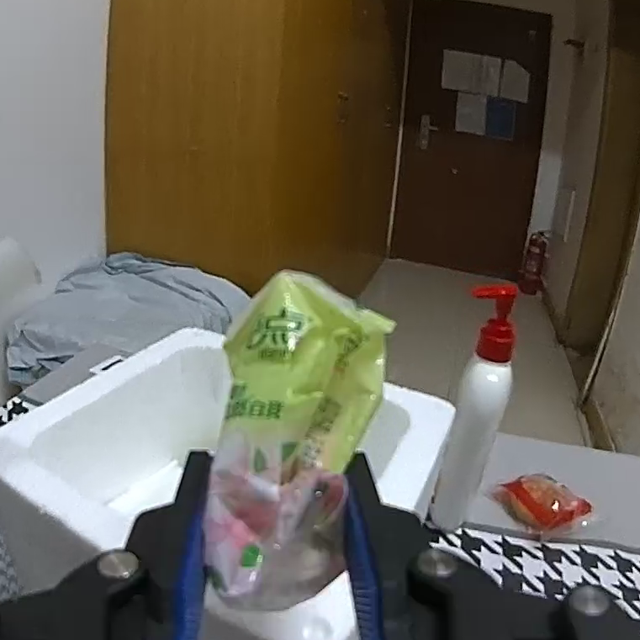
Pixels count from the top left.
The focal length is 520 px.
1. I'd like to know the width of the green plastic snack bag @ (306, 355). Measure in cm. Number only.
2.8
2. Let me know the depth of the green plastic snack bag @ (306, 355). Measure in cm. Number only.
10.7
